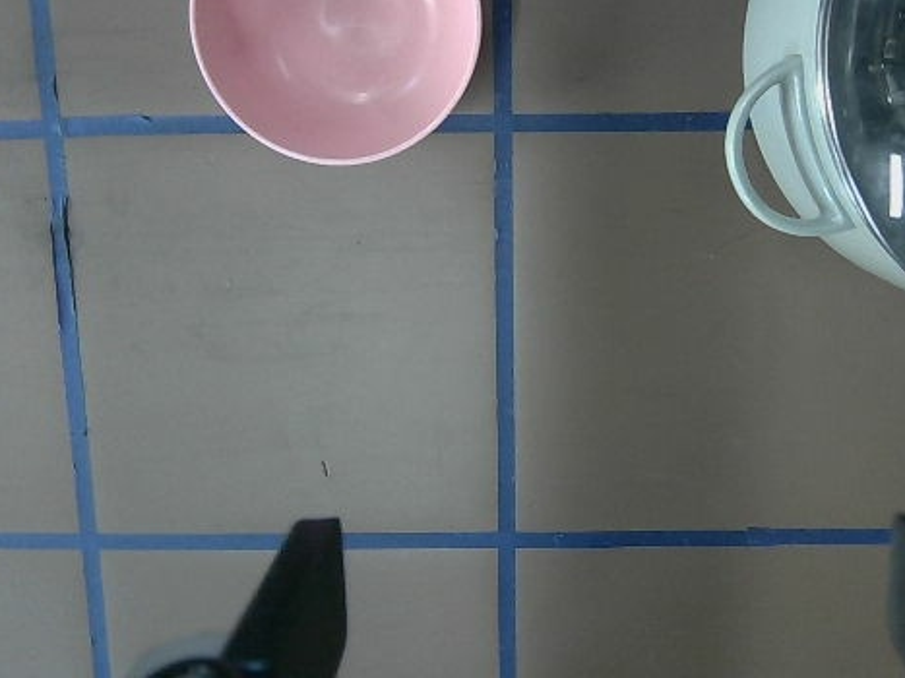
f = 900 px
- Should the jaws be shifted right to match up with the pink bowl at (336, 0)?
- nope
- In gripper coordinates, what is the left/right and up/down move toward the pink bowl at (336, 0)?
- 11.8 centimeters to the left, 13.5 centimeters up
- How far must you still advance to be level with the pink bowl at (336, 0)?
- 31.2 centimeters
